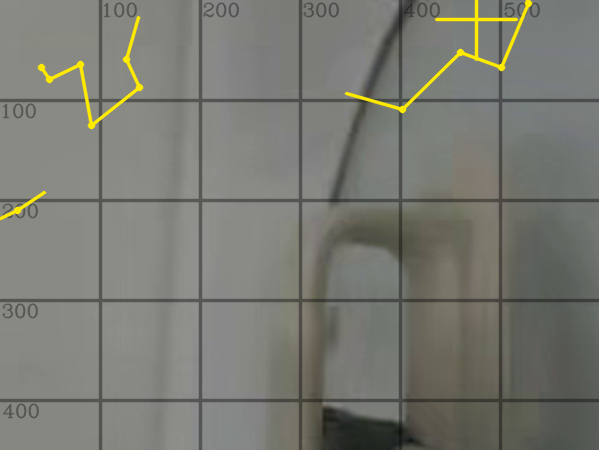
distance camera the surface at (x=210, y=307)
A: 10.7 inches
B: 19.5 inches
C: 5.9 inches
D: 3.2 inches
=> B: 19.5 inches
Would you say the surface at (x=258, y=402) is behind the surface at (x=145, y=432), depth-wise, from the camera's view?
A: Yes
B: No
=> B: No
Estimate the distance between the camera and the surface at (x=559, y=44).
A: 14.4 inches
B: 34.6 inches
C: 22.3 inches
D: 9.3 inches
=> D: 9.3 inches
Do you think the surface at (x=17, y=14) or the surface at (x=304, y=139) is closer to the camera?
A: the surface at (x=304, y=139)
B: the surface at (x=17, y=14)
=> A: the surface at (x=304, y=139)
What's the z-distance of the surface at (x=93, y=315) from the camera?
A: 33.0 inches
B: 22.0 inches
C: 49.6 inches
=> B: 22.0 inches
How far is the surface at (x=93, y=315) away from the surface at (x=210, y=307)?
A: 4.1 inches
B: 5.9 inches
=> A: 4.1 inches
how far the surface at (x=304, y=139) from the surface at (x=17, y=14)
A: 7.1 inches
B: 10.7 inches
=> B: 10.7 inches
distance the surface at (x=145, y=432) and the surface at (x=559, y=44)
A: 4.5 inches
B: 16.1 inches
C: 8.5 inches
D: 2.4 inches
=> B: 16.1 inches
